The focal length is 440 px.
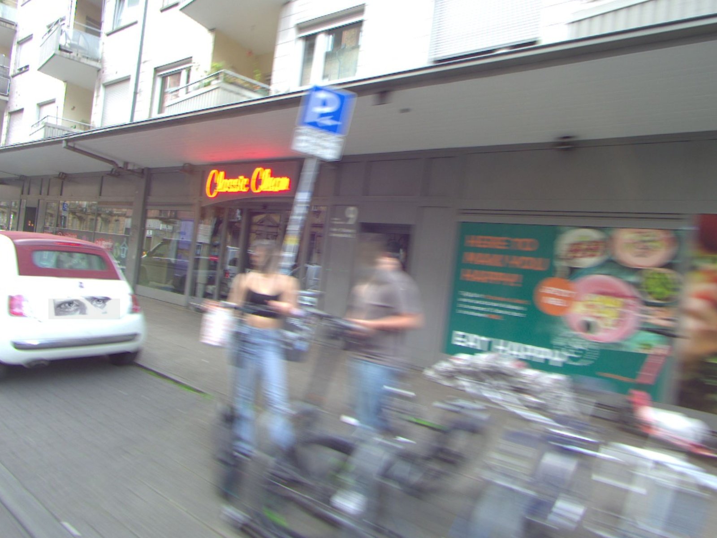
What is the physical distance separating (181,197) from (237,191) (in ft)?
7.49

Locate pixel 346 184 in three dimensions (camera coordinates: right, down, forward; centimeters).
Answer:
(-22, -149, 812)

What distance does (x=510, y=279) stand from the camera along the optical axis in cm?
624

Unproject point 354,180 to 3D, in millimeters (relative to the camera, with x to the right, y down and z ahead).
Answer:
(-68, -1523, 8007)

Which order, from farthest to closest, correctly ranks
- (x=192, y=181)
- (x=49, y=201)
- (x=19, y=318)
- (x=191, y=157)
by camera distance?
1. (x=49, y=201)
2. (x=192, y=181)
3. (x=191, y=157)
4. (x=19, y=318)

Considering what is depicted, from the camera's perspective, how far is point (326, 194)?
8362 millimetres

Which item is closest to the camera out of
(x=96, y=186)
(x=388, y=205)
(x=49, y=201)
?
(x=388, y=205)

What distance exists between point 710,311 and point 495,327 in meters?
2.41

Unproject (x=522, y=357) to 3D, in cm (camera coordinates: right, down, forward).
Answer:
(225, 116, 604)

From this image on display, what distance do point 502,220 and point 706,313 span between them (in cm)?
256

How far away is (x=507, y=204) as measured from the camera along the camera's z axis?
6.33 m

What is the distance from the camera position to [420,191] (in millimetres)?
7170

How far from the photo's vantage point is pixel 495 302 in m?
6.34

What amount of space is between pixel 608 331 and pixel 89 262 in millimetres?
6517

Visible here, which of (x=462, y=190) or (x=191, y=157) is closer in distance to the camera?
(x=462, y=190)

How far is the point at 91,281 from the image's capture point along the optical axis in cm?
495

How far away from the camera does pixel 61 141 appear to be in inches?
419

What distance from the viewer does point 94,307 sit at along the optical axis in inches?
186

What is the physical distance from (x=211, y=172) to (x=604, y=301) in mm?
8359

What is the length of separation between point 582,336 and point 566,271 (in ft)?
2.72

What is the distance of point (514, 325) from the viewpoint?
6142 millimetres

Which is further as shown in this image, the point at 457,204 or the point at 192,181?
the point at 192,181

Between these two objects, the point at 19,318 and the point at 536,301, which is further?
the point at 536,301
